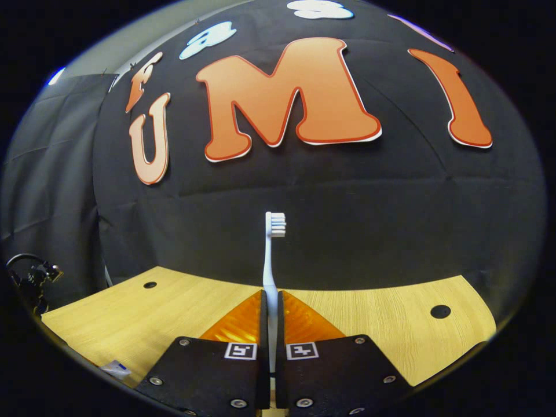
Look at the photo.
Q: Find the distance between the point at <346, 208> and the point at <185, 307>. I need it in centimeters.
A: 47.8 centimeters
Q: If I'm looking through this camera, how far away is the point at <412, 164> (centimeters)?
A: 26.8 centimeters
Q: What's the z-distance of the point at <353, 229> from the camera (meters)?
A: 0.346 meters
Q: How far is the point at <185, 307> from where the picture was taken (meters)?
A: 0.379 meters
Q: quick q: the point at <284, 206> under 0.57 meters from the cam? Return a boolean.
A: true
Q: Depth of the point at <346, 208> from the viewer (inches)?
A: 13.4 inches
